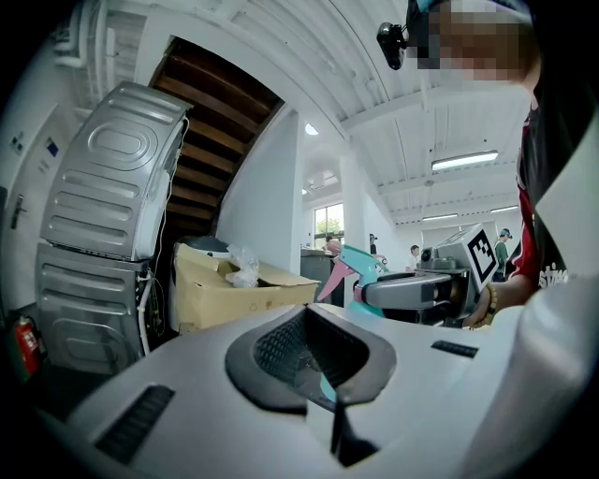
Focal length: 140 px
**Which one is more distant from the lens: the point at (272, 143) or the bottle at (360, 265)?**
Probably the point at (272, 143).

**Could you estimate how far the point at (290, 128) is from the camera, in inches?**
It's about 48.3 in away.

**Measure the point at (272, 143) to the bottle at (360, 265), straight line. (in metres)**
About 1.703 m, straight-line.

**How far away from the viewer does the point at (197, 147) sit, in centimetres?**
About 121.3 cm.

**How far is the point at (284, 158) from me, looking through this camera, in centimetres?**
The depth is 117.5 cm.

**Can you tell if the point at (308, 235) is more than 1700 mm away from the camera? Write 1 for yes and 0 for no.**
1

